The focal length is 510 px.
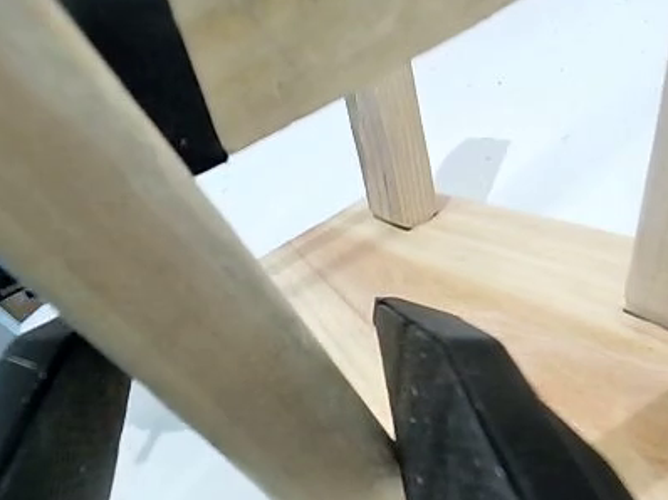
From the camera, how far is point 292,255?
0.335 meters

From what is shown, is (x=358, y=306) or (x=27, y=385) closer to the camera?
(x=27, y=385)

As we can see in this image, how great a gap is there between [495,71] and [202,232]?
1.391ft

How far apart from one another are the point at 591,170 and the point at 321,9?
248 millimetres

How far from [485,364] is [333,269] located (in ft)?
0.731

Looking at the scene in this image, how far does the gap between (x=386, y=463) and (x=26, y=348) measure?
0.066m

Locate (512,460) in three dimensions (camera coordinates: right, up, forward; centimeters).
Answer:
(2.1, -2.5, 6.3)

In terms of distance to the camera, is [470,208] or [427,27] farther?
[470,208]

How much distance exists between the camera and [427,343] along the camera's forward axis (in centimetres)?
8.6

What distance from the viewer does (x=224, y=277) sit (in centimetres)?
6.7

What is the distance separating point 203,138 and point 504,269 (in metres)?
0.184

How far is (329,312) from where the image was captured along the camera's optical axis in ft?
0.867

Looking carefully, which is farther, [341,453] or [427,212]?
[427,212]

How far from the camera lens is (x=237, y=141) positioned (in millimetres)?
79

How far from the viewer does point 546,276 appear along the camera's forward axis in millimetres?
217

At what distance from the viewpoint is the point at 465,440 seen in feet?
0.230

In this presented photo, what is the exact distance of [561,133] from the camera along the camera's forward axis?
32.7 cm

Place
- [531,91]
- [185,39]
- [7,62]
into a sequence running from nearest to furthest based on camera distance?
[7,62]
[185,39]
[531,91]

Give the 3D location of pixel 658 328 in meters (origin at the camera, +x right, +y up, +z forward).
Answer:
(0.101, -0.025, 0.175)

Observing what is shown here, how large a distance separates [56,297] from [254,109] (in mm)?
40

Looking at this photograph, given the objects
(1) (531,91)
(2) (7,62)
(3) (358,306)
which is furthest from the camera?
(1) (531,91)

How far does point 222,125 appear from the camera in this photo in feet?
0.250

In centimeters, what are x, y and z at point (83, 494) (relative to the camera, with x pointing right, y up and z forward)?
(-3.9, -3.8, 7.3)
